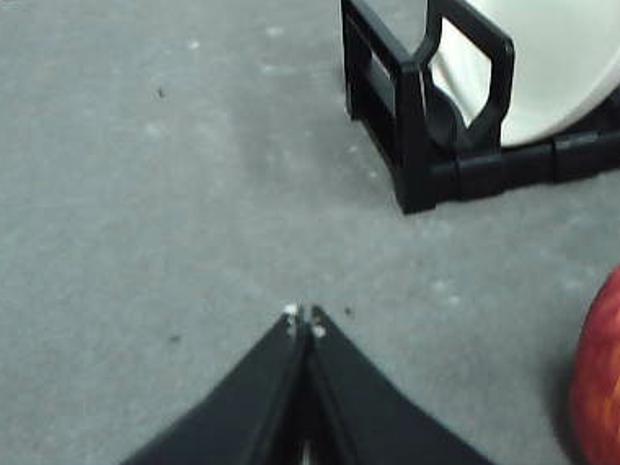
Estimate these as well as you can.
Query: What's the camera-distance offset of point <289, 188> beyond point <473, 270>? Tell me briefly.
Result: 6.6 centimetres behind.
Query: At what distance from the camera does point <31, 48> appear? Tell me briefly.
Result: Roughly 60.0 centimetres from the viewpoint.
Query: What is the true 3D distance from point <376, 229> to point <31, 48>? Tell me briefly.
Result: About 38.3 centimetres.
